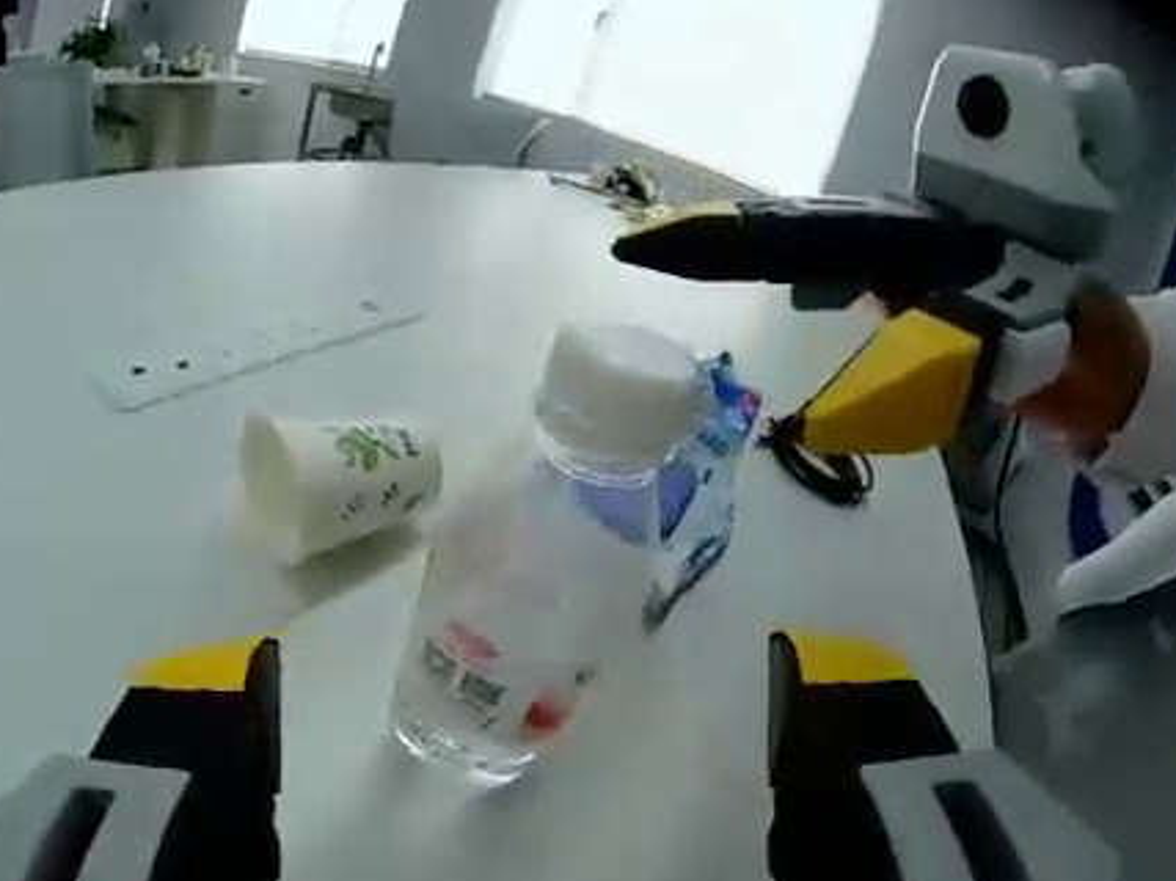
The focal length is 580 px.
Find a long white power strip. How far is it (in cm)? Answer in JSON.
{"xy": [139, 381], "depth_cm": 32.3}
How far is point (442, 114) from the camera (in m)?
2.820
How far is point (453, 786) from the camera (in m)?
0.179
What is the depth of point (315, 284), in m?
0.528
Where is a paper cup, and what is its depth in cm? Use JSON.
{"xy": [329, 483], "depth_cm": 23.1}
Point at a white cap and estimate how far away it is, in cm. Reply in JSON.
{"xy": [615, 386], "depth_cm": 10.7}
